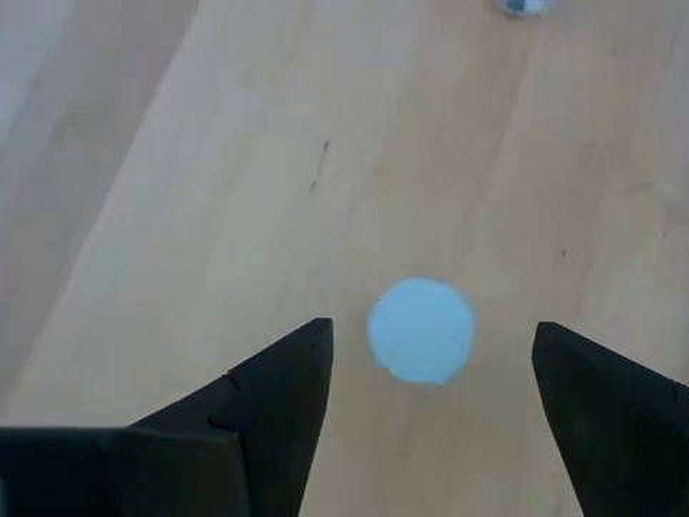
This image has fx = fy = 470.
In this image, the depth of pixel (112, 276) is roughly 7.5 in.
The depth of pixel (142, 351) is 7.2 in.
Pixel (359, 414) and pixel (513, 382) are 2.3 in apart.
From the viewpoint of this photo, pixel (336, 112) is 7.7 in away.
